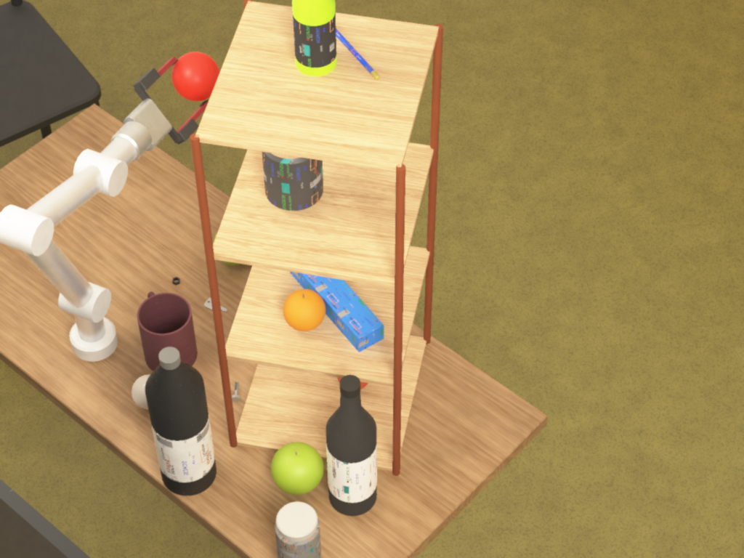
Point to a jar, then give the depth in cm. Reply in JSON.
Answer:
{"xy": [298, 532], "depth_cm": 228.6}

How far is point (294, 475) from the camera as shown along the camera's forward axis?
2.45m

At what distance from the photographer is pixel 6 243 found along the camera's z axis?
91.72 inches

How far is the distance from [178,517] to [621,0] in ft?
6.78

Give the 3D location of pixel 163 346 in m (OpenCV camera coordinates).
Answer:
(-0.341, 0.111, 2.588)

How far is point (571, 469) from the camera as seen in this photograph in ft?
11.63

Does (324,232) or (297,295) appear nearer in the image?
(324,232)

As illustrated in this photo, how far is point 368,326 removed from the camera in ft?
7.76

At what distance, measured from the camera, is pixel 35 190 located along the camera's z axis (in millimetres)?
2921

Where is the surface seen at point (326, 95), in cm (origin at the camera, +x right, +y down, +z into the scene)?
(-5.9, -24.0, 206.9)

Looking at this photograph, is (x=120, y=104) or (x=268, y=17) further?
(x=120, y=104)

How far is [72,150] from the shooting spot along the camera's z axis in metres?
2.99

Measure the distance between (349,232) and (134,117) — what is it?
53.0cm

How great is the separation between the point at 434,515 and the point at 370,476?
138 millimetres

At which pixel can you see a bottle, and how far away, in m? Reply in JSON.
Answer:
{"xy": [352, 453], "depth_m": 2.338}

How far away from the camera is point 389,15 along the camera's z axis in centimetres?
452.8

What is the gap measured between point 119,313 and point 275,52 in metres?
0.78

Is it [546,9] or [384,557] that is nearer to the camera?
[384,557]

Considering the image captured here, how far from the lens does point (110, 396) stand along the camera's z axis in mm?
2623
